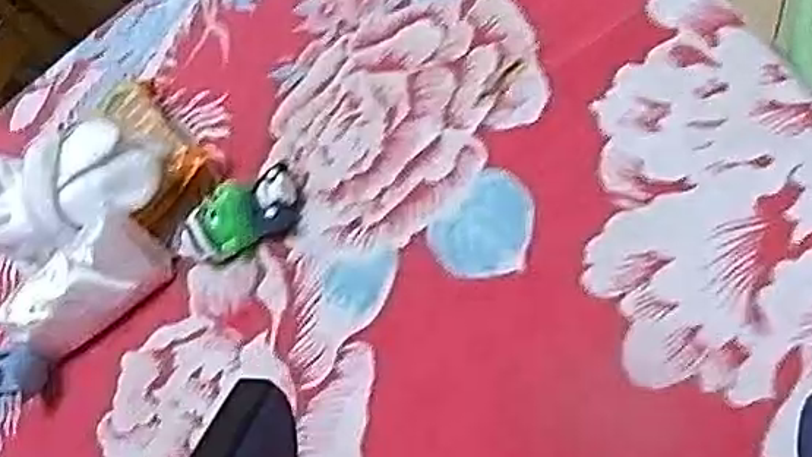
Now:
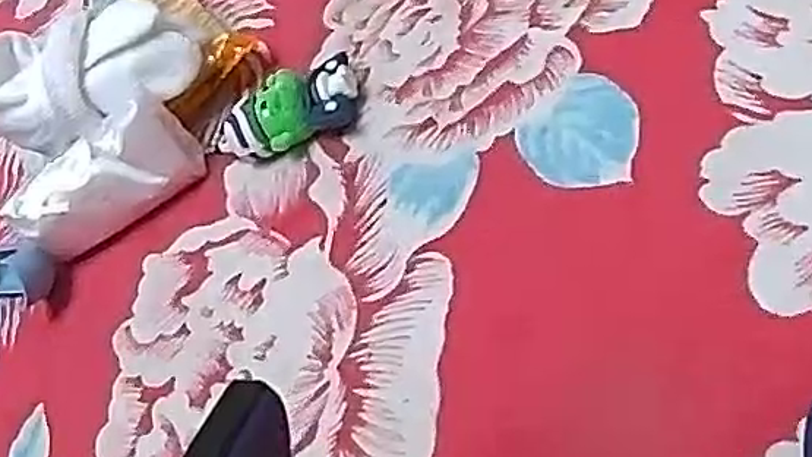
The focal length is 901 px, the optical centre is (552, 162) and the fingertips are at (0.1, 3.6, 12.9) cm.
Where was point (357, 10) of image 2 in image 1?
[300, 118]
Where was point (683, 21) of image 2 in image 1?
[576, 113]
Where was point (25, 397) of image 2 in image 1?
out of view
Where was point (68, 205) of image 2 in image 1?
[50, 312]
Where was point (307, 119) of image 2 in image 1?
[252, 225]
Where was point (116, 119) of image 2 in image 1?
[87, 232]
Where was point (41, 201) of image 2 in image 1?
[28, 308]
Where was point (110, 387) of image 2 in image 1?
out of view
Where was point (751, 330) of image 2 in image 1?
[626, 402]
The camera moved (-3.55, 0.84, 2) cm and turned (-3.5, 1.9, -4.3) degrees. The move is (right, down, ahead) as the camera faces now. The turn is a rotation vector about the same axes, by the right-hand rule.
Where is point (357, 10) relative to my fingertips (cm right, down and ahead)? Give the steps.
Same point in image 1: (300, 118)
Lens distortion: small
With the camera's turn undone = (300, 118) rotated by (3.5, -1.9, 4.3) degrees = (272, 42)
Shift in x = 272 − 357 = -85 px
Pixels from centre = 272 − 552 = -280 px
Depth = (focal length × move right − pixels from centre × move ahead) / shift = (901 × (-3.55) − (-280) × 2) / (-85) = (-3198.55 − (-560)) / (-85) = -2638.55 / (-85) = 31.0 cm
Right of the camera ≈ -6.9 cm
Down from the camera ≈ -5.4 cm
Offset = (right, down, depth) − fingertips = (-6.9, -5.4, 31.0) − (0.1, 3.6, 12.9) = (-7.0, -9.0, 18.1) cm
Between the fingers? no
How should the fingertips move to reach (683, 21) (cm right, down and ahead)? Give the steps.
Same point in image 1: (576, 113)
Lens distortion: small
With the camera's turn undone = (576, 113) rotated by (3.5, -1.9, 4.3) degrees = (552, 58)
Shift in x = 552 − 683 = -131 px
Pixels from centre = 552 − 552 = 0 px
Depth = (focal length × move right − pixels from centre × move ahead) / shift = (901 × (-3.55) − 0 × 2) / (-131) = (-3198.55 − 0) / (-131) = -3198.55 / (-131) = 24.4 cm
Right of the camera = (x − centre x) × depth / focal length = (683 − 552) × 24.4 / 901 = 3.5 cm
Down from the camera = (y − centre y) × depth / focal length = (21 − 162) × 24.4 / 901 = -3.8 cm
Offset = (right, down, depth) − fingertips = (3.5, -3.8, 24.4) − (0.1, 3.6, 12.9) = (3.4, -7.4, 11.5) cm
Between the fingers? no
